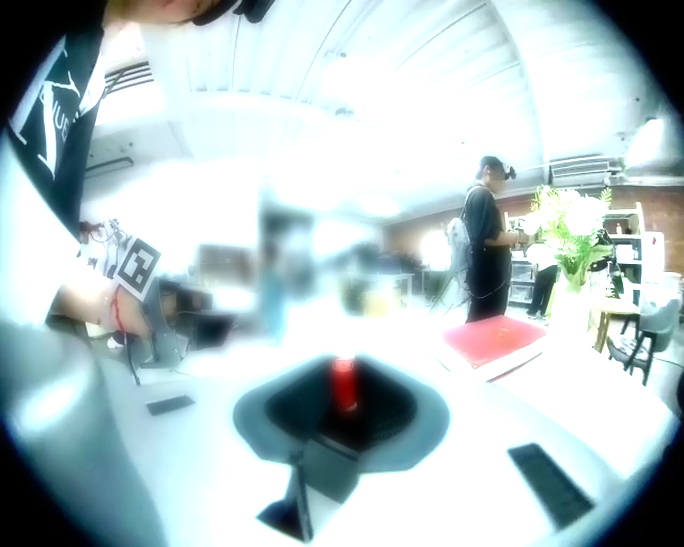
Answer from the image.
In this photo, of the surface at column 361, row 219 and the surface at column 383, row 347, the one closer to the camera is the surface at column 383, row 347.
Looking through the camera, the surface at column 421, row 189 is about 364 cm away.
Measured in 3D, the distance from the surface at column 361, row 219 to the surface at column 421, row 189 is 189 cm.
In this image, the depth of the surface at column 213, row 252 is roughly 170 cm.
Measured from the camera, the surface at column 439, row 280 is 292 cm away.
